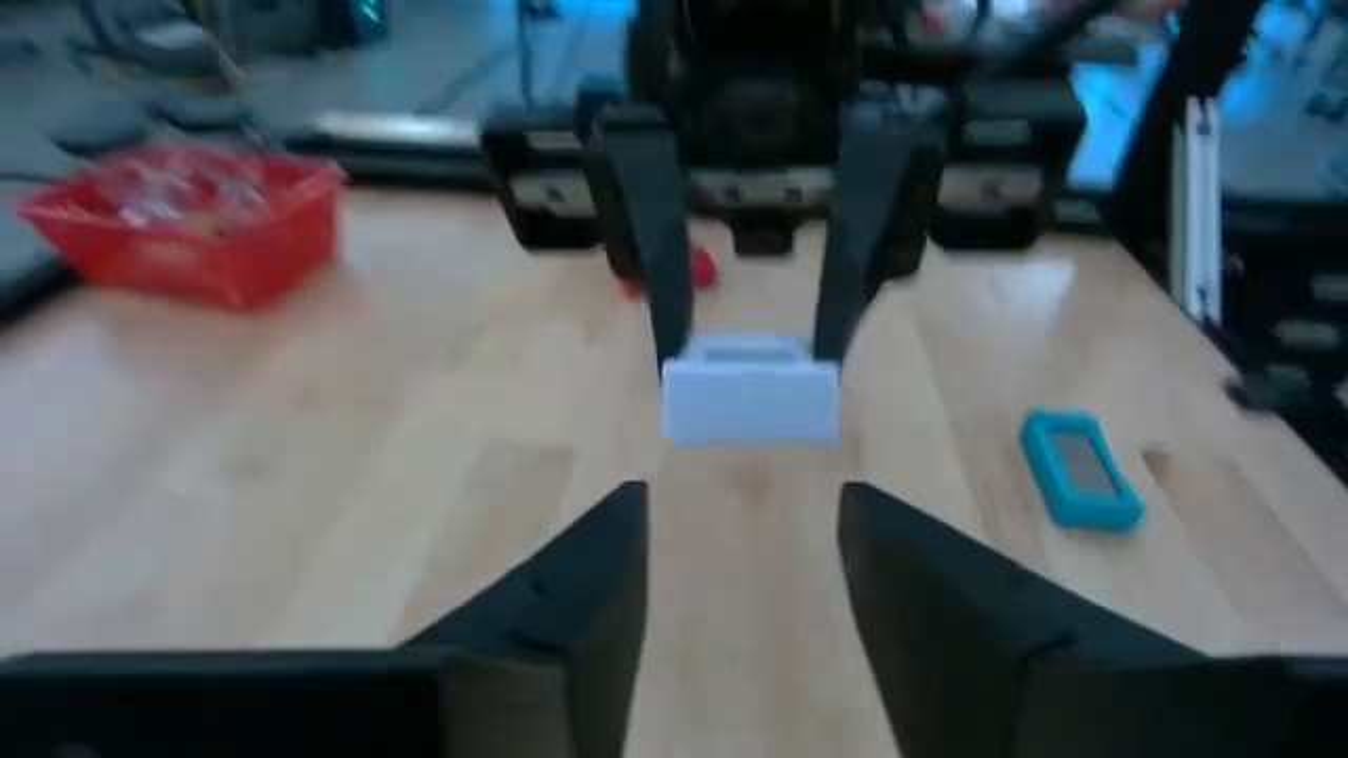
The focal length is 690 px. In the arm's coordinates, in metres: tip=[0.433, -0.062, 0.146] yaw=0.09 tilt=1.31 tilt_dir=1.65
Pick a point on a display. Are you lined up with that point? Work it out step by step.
Display: pixel (752, 394)
Going straight down, the gripper lands: below the picture
Offset right in the picture ≈ 0.004 m
Offset up in the picture ≈ 0.028 m
Picture right, in the arm's axes = (cos(yaw), sin(yaw)) = (cos(0.09), sin(0.09)) = (0.996, 0.090)
Picture up, in the arm's axes = (-sin(yaw), cos(yaw)) = (-0.090, 0.996)
Move = offset right × picture right + offset up × picture up = 0.004 × (0.996, 0.090) + 0.028 × (-0.090, 0.996) = (0.001, 0.028) m
New position = tip + move = (0.433, -0.062) + (0.001, 0.028) = (0.434, -0.034) m
Length of the move = √(0.001² + 0.028²) = 0.028 m
Lined up (within 0.02 m)? 0.028 ≥ 0.02, so no
